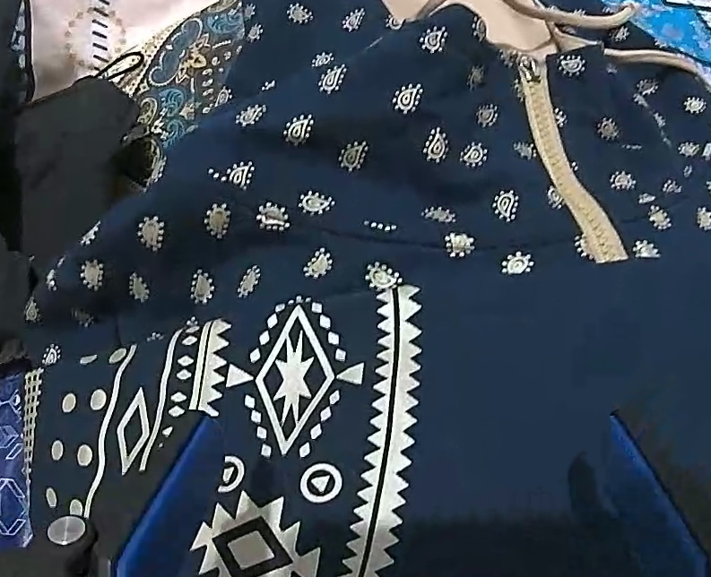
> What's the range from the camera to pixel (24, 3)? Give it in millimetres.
Approximately 332 mm.
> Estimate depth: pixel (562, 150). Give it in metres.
Pixel (562, 150) sits about 0.214 m away.
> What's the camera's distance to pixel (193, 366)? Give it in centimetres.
I'd estimate 17.6 cm.
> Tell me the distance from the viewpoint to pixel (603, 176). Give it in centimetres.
Roughly 20.7 cm.
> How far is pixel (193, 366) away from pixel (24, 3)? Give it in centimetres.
36.0 cm
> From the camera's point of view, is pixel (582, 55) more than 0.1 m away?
yes
